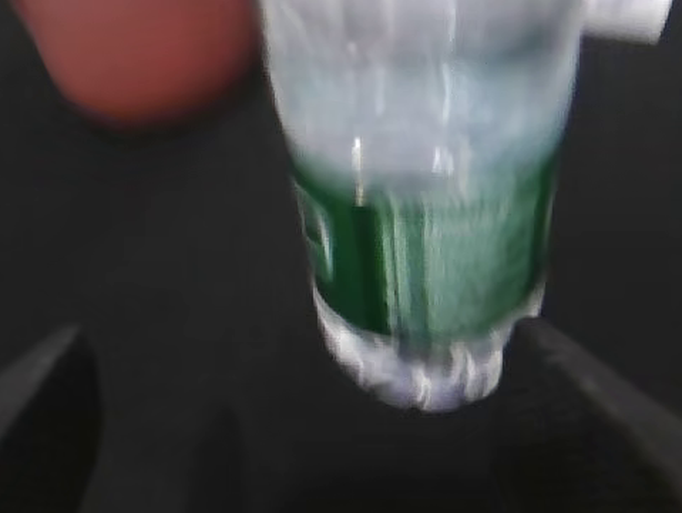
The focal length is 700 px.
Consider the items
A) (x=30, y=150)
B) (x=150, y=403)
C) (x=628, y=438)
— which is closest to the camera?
(x=628, y=438)

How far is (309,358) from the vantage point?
0.392 ft

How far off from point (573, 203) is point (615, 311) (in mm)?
25

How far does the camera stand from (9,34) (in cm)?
20.4

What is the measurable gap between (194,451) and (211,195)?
5.7cm

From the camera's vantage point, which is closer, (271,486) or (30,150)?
(271,486)

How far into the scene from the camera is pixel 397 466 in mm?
105

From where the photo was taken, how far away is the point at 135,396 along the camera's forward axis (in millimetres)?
119

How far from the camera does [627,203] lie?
0.13 meters

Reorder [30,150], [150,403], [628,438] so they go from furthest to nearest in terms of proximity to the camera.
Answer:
[30,150] → [150,403] → [628,438]

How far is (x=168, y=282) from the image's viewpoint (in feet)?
0.44

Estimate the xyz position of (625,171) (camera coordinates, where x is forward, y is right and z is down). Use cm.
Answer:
(13.6, 5.4, -1.6)

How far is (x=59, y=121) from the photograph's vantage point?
0.564 ft

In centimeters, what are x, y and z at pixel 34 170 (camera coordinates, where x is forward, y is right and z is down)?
(16.0, -7.2, -2.0)

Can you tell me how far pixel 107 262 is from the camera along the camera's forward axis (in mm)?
139

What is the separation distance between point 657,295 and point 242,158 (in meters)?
0.09

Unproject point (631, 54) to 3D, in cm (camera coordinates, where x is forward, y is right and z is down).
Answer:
(15.9, 6.5, -4.5)

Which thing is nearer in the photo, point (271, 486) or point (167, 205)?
point (271, 486)

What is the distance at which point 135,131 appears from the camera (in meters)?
0.17

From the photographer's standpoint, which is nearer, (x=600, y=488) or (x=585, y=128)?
(x=600, y=488)

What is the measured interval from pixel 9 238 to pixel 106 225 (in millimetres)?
21

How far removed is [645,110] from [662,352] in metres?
0.06

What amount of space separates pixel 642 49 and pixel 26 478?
0.487ft
